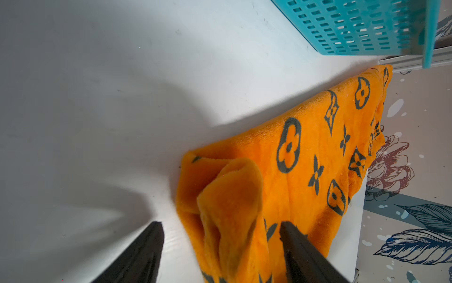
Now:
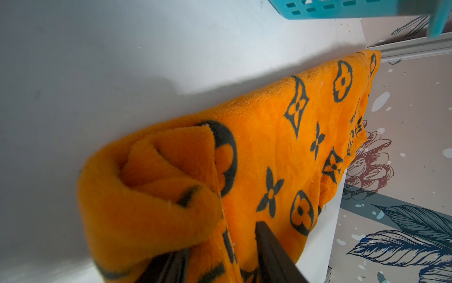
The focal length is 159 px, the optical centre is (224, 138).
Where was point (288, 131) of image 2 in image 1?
[326, 129]
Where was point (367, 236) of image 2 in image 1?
[393, 236]
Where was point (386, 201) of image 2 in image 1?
[409, 201]
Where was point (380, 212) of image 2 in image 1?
[404, 212]
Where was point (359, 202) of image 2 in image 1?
[382, 203]
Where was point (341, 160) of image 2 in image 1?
[364, 157]
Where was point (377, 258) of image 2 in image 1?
[405, 257]
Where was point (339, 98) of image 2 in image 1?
[360, 106]
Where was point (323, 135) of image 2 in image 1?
[349, 136]
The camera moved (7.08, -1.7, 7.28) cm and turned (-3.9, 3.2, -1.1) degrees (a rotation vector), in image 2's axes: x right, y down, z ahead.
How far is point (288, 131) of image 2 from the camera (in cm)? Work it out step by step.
Match in image 1: (326, 129)
Lens distortion: small
Corrected for the turn = (326, 129) rotated by (3.9, -3.2, 1.1) degrees = (315, 120)
Parallax in x = 315 − 288 = 27 px
Pixels from centre = 315 − 224 = 91 px
Depth = (focal length × move right − pixels from centre × move ahead) / parallax = (159 × 7.08 − 91 × 7.28) / 27 = (1125.72 − 662.48) / 27 = 463.24 / 27 = 17.2 cm
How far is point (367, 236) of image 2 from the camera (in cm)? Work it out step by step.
Match in image 1: (393, 236)
Lens distortion: small, but non-square pixels can throw off triangulation
Depth by eye ≈ 52.8 cm
